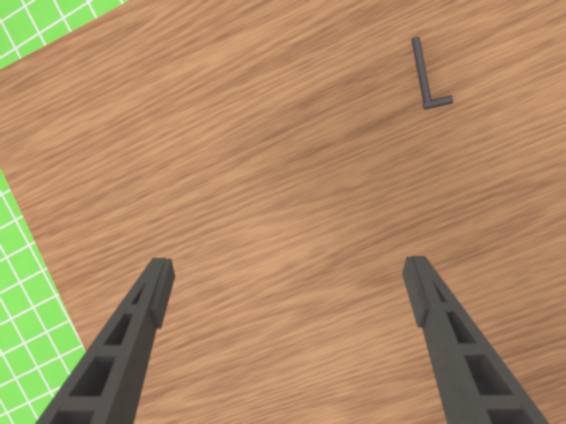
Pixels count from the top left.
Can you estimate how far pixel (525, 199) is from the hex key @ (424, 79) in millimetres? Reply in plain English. ~79 mm
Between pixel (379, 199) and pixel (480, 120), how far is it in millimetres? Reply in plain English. Best guess: 63 mm.
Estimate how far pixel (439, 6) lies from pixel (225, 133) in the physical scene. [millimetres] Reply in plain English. 124 mm
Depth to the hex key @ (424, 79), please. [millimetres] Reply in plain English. It's about 214 mm away.
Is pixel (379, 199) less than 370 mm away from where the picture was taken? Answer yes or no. yes
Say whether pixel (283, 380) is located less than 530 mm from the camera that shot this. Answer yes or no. yes
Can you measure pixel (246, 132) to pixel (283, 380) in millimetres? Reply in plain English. approx 139 mm
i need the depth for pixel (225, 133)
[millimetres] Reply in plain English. About 232 mm.
